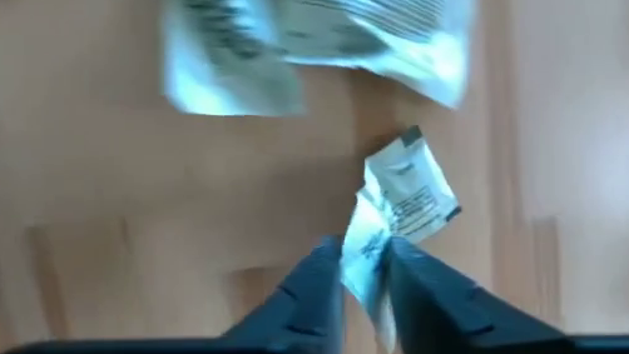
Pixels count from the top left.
camera distance: the spot at (589, 94) less than the spot at (62, 154)? Return a boolean. false
As seen in the photo, which lies farther from the camera: the spot at (122, 68) or the spot at (505, 230)? the spot at (505, 230)
In this picture, how far from the camera is the sachet near (406, 193), in cm? Round it. approximately 12 cm
dist the sachet near (406, 193) to the spot at (589, 94), in cm? Round it. approximately 7 cm
I want to know how far the spot at (72, 185) is from the camera. In cm, please. Round it. approximately 11 cm
What's the depth to the spot at (442, 20), in cm? Round it. approximately 11 cm
Estimate the distance between the camera and the spot at (92, 259). In cm, please. Round it. approximately 11 cm
